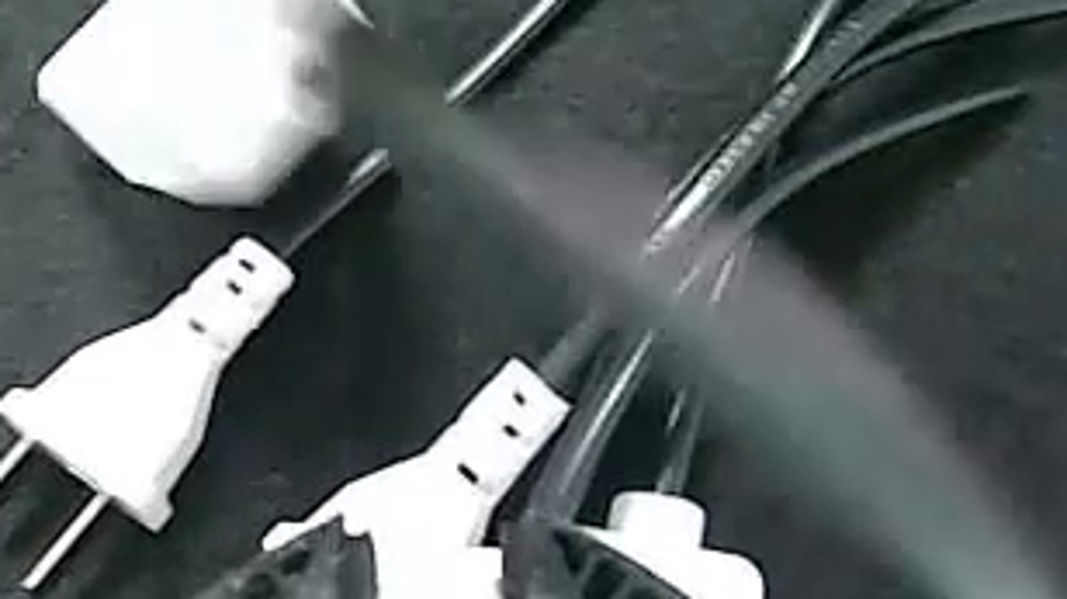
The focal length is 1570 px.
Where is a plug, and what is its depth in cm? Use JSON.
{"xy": [119, 417], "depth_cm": 19.3}
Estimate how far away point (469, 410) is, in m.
0.19
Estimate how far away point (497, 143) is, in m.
0.22
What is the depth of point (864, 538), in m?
0.20
